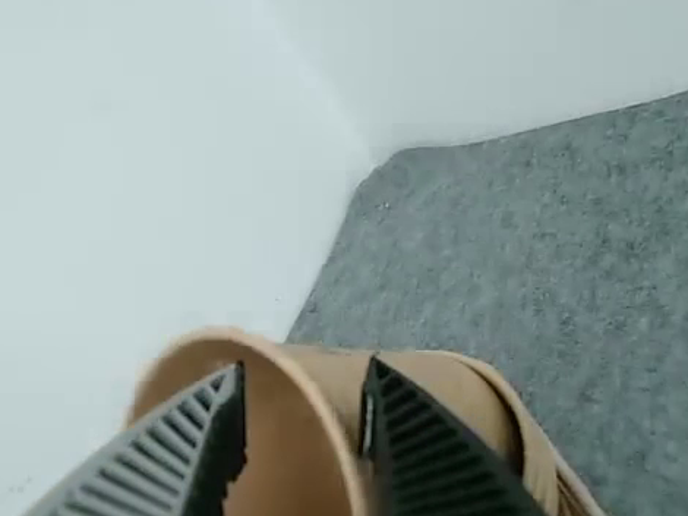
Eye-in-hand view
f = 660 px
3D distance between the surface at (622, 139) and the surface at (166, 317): 35 cm
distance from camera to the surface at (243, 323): 53 cm
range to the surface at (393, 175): 63 cm
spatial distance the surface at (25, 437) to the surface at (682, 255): 40 cm
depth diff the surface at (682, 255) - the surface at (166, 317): -8 cm
